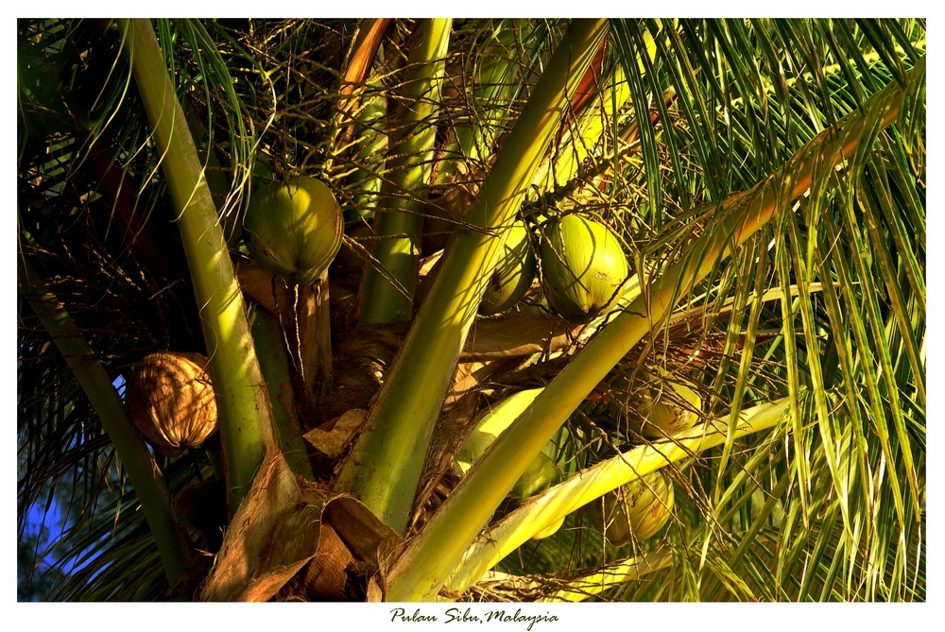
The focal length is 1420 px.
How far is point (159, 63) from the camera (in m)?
2.742
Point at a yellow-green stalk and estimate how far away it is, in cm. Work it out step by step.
Position in the image: (613, 346)
Endpoints: (386, 595), (893, 85)
Apparent span = sqrt((893 - 386)^2 + (595 - 85)^2) = 719 px
Actual span: about 139.7 cm
Distance = focal length * actual span / apparent span = 1420 * 139.7 / 719 = 275.9 cm
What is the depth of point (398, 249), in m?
3.200
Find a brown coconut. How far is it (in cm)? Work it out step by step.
Position in the image: (172, 401)
Endpoints: (163, 352), (182, 451)
Apparent span = sqrt((182 - 163)^2 + (451 - 352)^2) = 101 px
Actual span: about 20.1 cm
Distance = focal length * actual span / apparent span = 1420 * 20.1 / 101 = 282.6 cm
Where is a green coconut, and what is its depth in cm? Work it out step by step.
Position in the image: (294, 228)
Endpoints: (283, 182), (307, 284)
Apparent span = sqrt((307 - 283)^2 + (284 - 182)^2) = 105 px
Actual span: about 20.5 cm
Distance = focal length * actual span / apparent span = 1420 * 20.5 / 105 = 277.2 cm
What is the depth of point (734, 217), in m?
2.659
